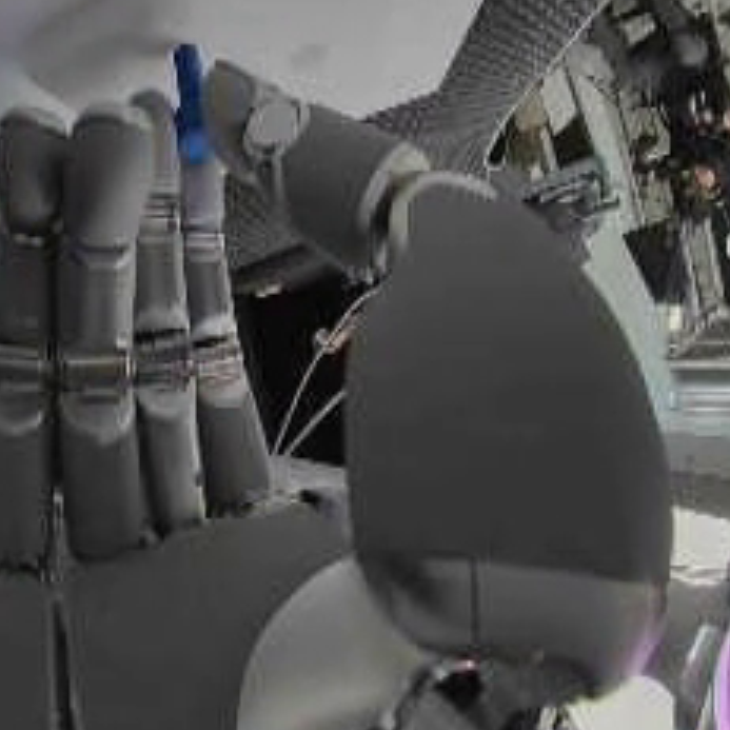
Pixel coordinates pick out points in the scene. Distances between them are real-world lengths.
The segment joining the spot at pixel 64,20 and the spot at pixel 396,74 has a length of 16 centimeters.
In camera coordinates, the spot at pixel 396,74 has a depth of 19 centimeters.
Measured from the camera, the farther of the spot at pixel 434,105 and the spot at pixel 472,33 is the spot at pixel 434,105.
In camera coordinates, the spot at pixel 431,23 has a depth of 16 centimeters.
